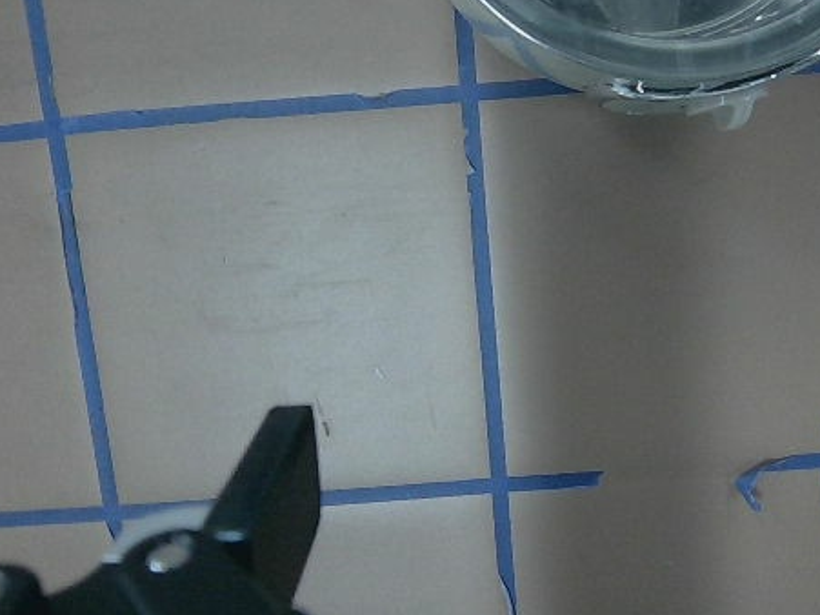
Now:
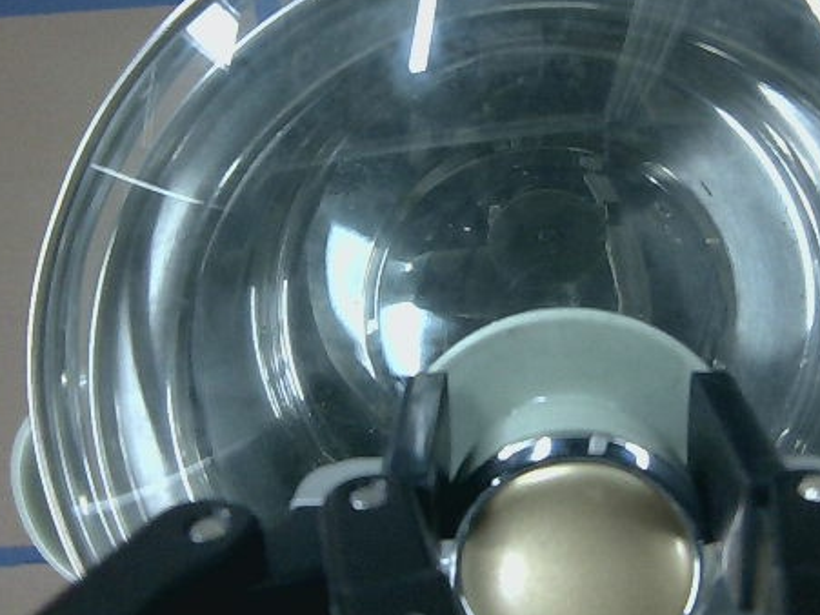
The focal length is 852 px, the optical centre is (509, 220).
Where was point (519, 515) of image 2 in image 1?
out of view
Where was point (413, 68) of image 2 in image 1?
out of view
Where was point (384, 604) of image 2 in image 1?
on the gripper
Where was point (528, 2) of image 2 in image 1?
out of view
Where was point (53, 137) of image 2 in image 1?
out of view
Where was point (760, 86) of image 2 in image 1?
out of view
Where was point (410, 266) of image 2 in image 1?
out of view
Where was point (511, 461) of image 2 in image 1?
out of view
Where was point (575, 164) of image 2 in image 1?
out of view
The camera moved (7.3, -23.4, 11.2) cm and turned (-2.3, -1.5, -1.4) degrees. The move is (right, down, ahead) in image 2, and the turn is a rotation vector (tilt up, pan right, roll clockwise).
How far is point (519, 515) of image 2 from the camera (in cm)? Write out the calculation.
In image 1: out of view, so can't triangulate
Depth ~ 13.5 cm
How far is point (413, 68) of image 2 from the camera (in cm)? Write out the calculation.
In image 1: out of view, so can't triangulate
Depth ~ 22.7 cm
